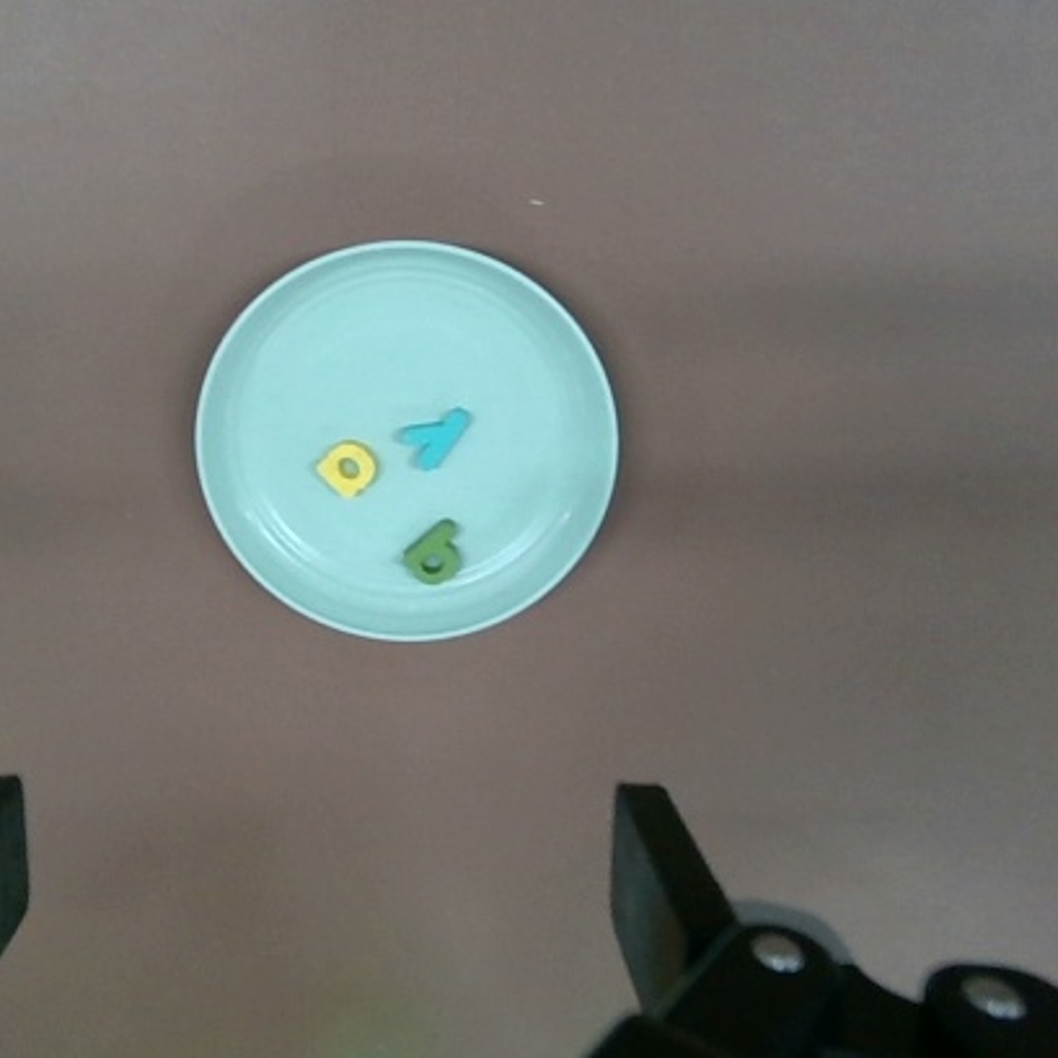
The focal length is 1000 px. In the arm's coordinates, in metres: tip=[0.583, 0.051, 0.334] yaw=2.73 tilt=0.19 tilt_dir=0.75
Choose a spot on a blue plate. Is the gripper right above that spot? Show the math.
Blue plate: pixel (402, 397)
Spot straight below the gripper: (417, 370)
Offset right in the picture ~ -0.007 m
Offset up in the picture ~ -0.013 m
Picture right, in the arm's axes = (cos(yaw), sin(yaw)) = (cos(2.73), sin(2.73)) = (-0.916, 0.400)
Picture up, in the arm's axes = (-sin(yaw), cos(yaw)) = (-0.400, -0.916)
Move = offset right * picture right + offset up * picture up = -0.007 * (-0.916, 0.400) + (-0.013) * (-0.400, -0.916) = (0.012, 0.009) m
New position = tip + move = (0.583, 0.051) + (0.012, 0.009) = (0.595, 0.060) m
Distance to move = sqrt(0.012**2 + 0.009**2) = 0.015 m
Lined up (within 0.02 m)? 0.015 < 0.02, so yes
